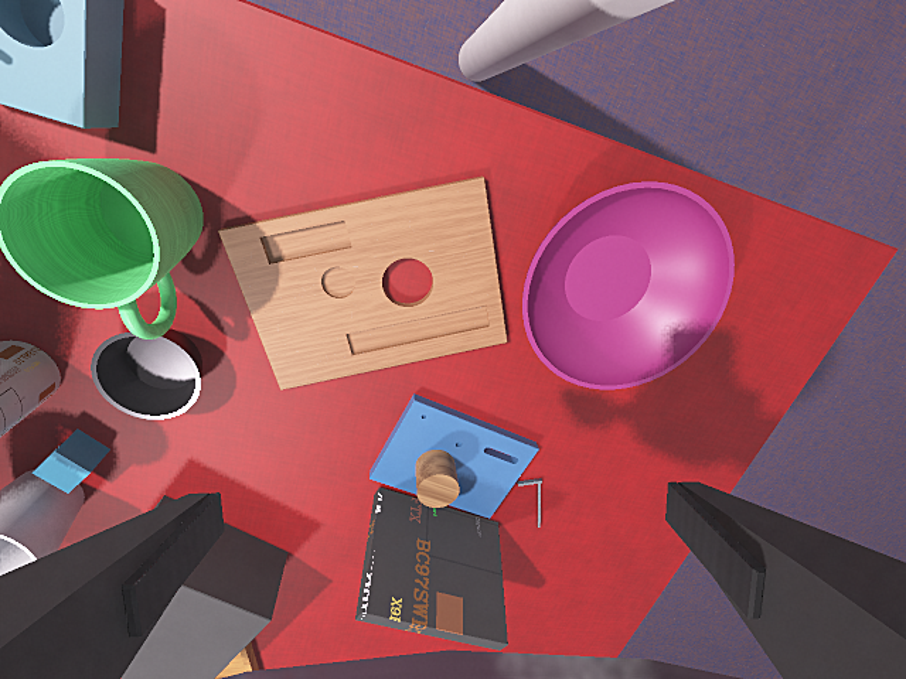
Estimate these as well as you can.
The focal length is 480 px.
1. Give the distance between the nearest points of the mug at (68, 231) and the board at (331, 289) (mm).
11
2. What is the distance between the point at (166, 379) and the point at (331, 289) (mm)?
157
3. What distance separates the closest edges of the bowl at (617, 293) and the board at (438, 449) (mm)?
88
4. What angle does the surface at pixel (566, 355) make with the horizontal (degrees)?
46
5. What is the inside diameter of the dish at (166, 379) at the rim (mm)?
68
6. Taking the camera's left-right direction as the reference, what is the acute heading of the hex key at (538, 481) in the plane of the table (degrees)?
86
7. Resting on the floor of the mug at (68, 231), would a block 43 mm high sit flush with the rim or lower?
Yes
